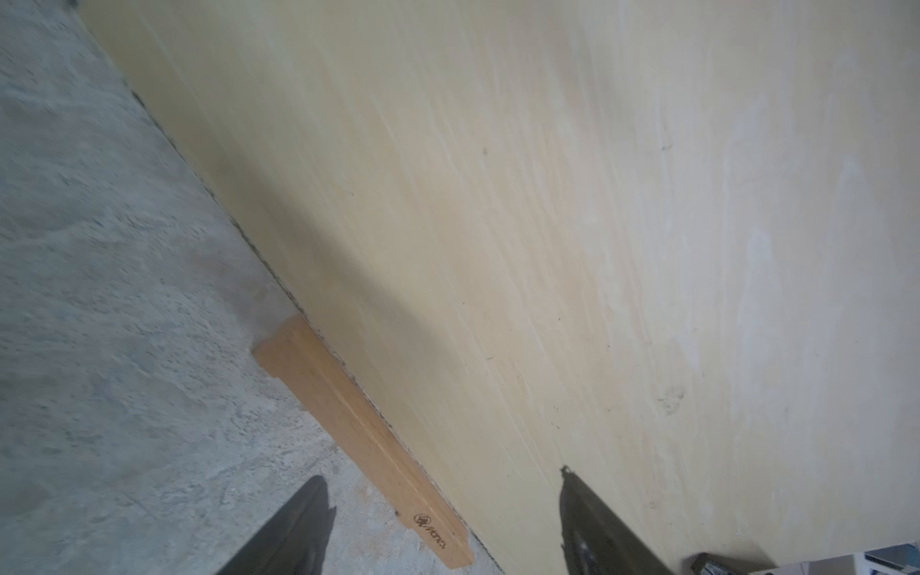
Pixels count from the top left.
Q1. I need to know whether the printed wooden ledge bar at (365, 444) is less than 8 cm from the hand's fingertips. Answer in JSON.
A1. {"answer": false}

